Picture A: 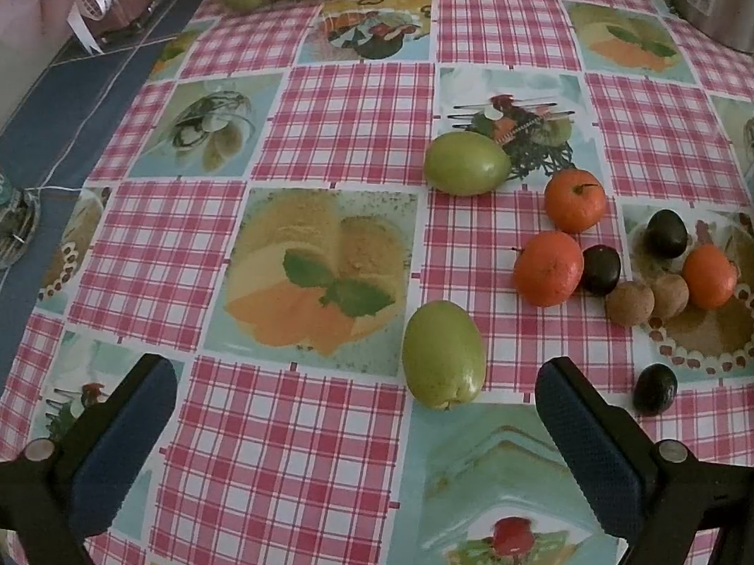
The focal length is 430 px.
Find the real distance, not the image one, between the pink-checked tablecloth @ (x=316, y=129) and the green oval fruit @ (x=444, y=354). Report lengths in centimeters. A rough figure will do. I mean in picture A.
20
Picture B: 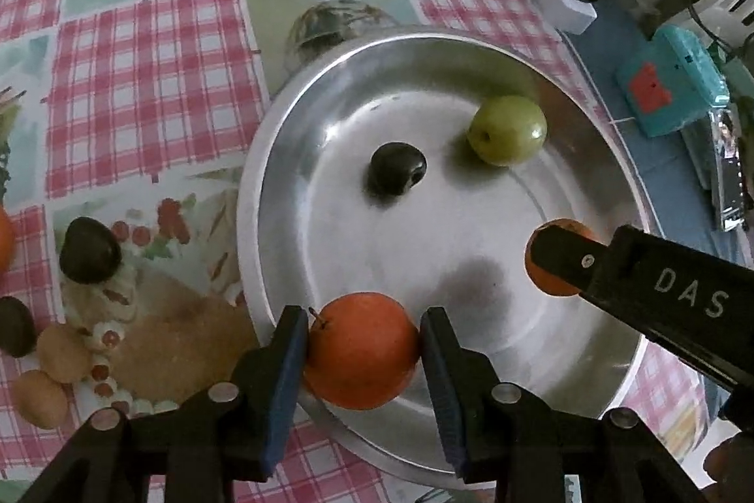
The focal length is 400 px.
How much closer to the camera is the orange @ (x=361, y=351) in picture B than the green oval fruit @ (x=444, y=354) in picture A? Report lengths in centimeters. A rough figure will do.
7
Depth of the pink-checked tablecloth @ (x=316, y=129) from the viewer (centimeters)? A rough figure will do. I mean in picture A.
32
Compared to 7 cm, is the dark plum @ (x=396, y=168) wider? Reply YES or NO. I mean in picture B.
NO
